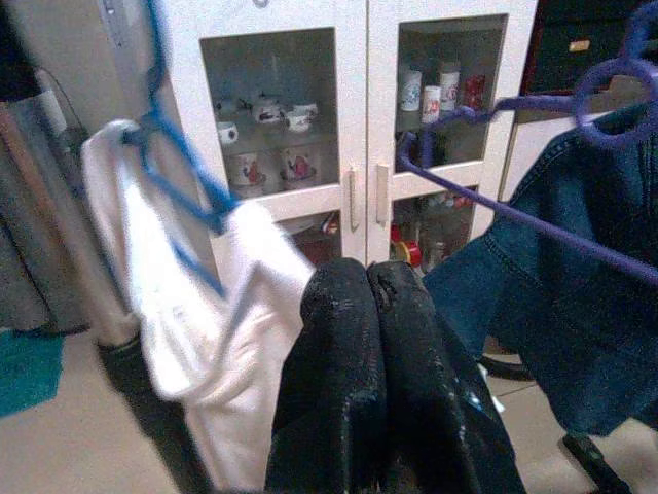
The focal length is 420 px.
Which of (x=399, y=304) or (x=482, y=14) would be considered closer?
(x=399, y=304)

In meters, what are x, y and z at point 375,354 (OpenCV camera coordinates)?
(0.007, 0.016, 0.064)

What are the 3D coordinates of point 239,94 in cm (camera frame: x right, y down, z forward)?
(-18.0, -29.6, 80.8)

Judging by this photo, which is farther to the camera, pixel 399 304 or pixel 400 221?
pixel 400 221

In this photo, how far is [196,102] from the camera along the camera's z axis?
0.74 metres

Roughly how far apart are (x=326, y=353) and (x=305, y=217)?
0.92 m

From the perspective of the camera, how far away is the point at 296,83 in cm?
83.1

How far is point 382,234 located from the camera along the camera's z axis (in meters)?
1.01

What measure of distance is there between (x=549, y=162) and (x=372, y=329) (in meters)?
0.35

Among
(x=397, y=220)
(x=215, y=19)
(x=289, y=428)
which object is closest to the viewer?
(x=289, y=428)

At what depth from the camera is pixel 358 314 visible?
0.07m

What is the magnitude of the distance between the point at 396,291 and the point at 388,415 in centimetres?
2.4

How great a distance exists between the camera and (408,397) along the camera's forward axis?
5.9 cm

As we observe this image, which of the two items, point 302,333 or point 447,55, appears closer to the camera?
point 302,333

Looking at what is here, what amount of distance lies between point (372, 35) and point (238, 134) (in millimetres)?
326

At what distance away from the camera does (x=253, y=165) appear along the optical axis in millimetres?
933

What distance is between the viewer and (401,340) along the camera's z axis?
2.63 inches

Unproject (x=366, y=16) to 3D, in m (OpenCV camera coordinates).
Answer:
(0.062, -0.414, 0.748)

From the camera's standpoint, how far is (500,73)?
0.88 metres

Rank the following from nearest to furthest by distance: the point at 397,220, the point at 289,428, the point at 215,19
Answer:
the point at 289,428
the point at 215,19
the point at 397,220

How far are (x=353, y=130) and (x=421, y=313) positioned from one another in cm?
81.5

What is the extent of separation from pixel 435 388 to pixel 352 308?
0.02 metres

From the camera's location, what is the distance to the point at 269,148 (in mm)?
926
